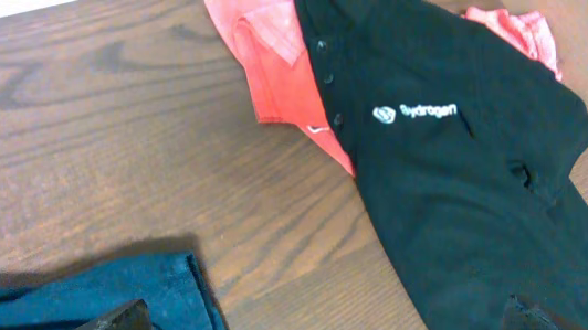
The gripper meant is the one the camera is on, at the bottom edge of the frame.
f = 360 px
Question: How far away from the fingertips is the black polo shirt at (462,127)? Give it in centimetres. Number only.
Answer: 31.6

Question: The navy cloth at (22,318) within 50 centimetres of the fingers' ends?
Answer: Yes

